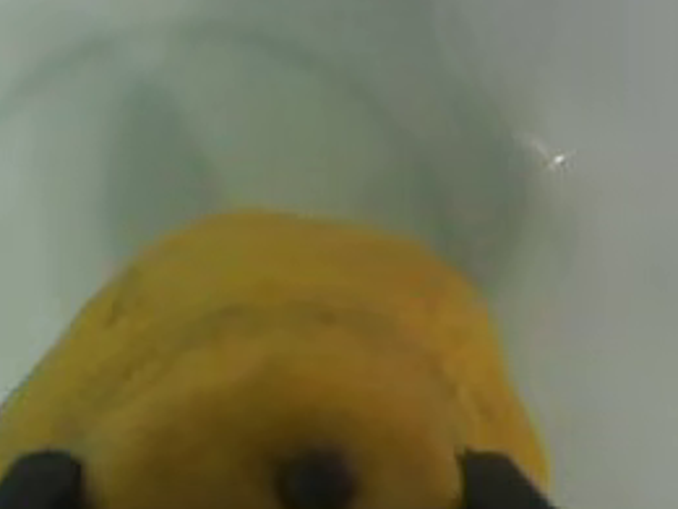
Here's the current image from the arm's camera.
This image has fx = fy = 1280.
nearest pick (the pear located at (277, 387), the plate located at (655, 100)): The pear
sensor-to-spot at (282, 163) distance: 22.4 centimeters
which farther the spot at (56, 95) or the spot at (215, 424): The spot at (56, 95)
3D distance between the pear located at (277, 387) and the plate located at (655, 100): 14.1 centimeters
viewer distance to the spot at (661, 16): 23.1 centimeters
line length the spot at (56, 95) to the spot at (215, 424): 11.7 centimeters
